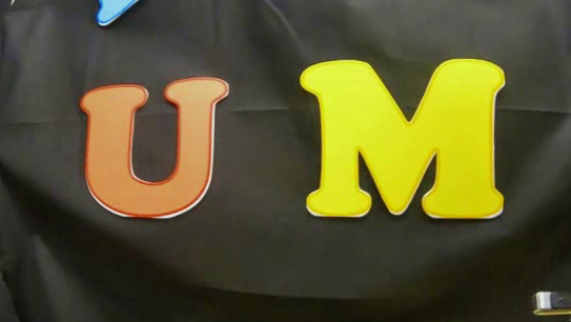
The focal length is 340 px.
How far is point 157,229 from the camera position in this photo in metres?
0.573

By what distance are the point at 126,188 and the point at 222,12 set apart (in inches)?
16.83

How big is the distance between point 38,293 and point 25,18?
806 millimetres

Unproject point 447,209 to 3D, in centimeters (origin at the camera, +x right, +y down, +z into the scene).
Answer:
(28.2, 8.9, 53.1)

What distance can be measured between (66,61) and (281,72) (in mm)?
491

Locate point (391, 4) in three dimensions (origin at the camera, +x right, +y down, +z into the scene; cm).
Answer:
(19.3, -31.8, 52.3)

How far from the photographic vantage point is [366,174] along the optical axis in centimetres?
54.7

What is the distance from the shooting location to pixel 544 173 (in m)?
0.496

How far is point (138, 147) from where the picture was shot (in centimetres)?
58.8

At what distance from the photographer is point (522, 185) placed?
0.515 m

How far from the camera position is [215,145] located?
1.864 ft

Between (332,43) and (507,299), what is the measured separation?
646 millimetres

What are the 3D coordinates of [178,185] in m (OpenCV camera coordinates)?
(-0.190, 0.048, 0.575)

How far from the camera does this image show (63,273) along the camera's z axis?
23.17 inches

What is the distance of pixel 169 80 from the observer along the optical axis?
59.7cm

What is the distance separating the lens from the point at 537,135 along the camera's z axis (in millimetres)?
506

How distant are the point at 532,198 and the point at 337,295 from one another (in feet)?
1.397

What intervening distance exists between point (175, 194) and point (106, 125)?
0.213m
